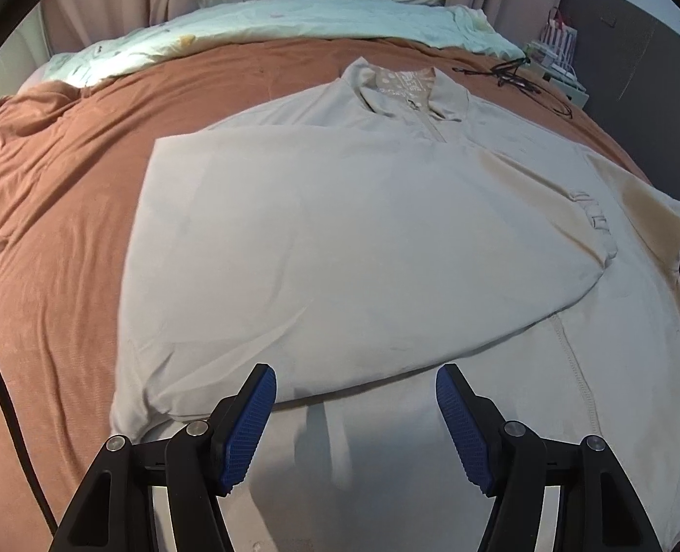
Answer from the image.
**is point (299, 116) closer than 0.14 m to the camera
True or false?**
False

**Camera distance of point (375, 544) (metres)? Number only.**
0.109

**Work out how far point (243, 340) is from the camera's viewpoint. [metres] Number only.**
0.161

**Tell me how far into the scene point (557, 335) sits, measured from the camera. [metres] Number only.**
0.182

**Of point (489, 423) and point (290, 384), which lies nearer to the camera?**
point (489, 423)

